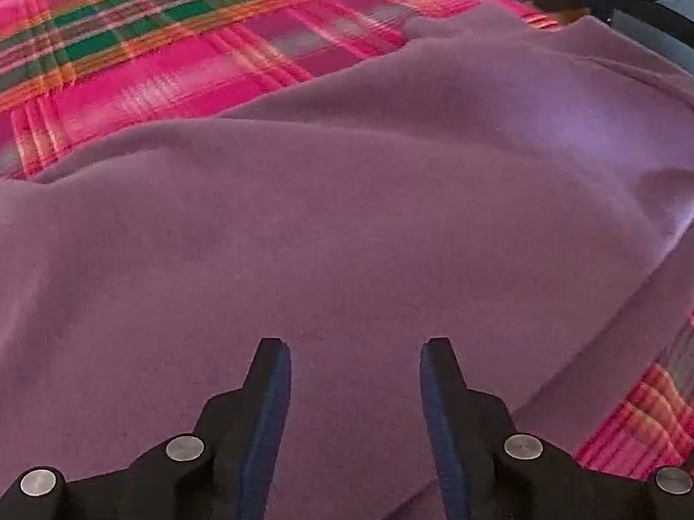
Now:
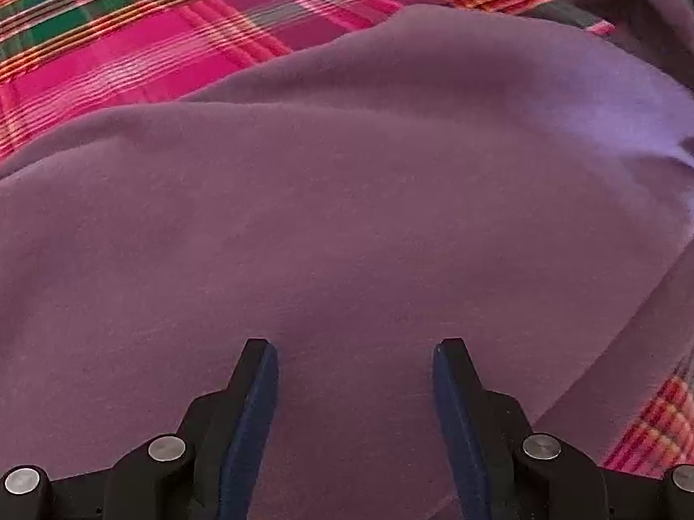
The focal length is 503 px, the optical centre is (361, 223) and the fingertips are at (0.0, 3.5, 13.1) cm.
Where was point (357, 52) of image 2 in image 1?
[370, 77]
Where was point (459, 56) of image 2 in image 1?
[462, 82]
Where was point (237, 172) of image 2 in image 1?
[263, 183]
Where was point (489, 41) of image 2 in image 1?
[489, 69]
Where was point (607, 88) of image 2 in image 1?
[594, 112]
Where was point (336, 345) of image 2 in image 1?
[342, 342]
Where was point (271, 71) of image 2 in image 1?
[292, 94]
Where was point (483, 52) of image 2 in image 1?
[483, 79]
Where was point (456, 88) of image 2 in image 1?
[461, 114]
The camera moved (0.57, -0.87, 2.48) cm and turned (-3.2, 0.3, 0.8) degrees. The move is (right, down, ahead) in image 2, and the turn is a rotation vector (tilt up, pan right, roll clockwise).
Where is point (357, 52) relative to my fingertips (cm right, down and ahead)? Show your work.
Match in image 1: (370, 77)
Lens distortion: small
Without the rotation = (370, 77) rotated by (3.2, -0.3, -0.8) degrees = (365, 46)
Disparity in x = 365 - 357 = 8 px, too small to triangulate
Depth by eye ≈ 19.1 cm
Right of the camera ≈ -0.1 cm
Down from the camera ≈ -6.8 cm
Offset = (right, down, depth) - fingertips = (-0.1, -6.8, 19.1) - (0.0, 3.5, 13.1) = (-0.1, -10.3, 6.0) cm
Between the fingers? no
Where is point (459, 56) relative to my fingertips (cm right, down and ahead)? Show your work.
Match in image 1: (462, 82)
Lens distortion: small
Without the rotation = (462, 82) rotated by (3.2, -0.3, -0.8) degrees = (459, 50)
Disparity in y = 50 - 56 = -6 px, too small to triangulate
Depth by eye ≈ 18.8 cm
Right of the camera ≈ 3.9 cm
Down from the camera ≈ -6.6 cm
Offset = (right, down, depth) - fingertips = (3.9, -6.6, 18.8) - (0.0, 3.5, 13.1) = (3.9, -10.1, 5.7) cm
Between the fingers? no
